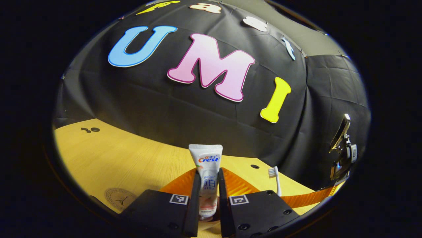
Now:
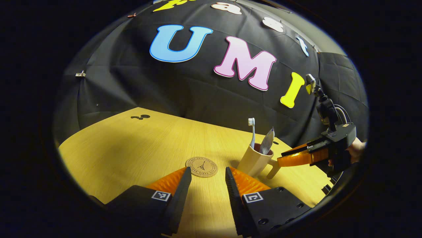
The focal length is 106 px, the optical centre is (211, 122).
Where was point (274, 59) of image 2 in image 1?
[252, 61]
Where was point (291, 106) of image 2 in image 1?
[275, 121]
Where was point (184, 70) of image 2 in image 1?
[135, 76]
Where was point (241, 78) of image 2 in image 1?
[204, 84]
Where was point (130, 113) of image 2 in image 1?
[82, 125]
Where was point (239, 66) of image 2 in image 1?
[202, 68]
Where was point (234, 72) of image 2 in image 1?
[195, 76]
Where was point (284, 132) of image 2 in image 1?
[265, 151]
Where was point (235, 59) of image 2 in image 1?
[198, 59]
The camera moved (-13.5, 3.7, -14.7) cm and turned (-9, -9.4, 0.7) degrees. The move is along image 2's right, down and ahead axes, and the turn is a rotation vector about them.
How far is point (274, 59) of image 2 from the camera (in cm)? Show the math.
Match in image 1: (252, 61)
Lens distortion: too large to triangulate
Estimated depth ~ 49.0 cm
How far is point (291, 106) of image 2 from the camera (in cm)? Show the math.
Match in image 1: (275, 121)
Lens distortion: too large to triangulate
Estimated depth ~ 65.0 cm
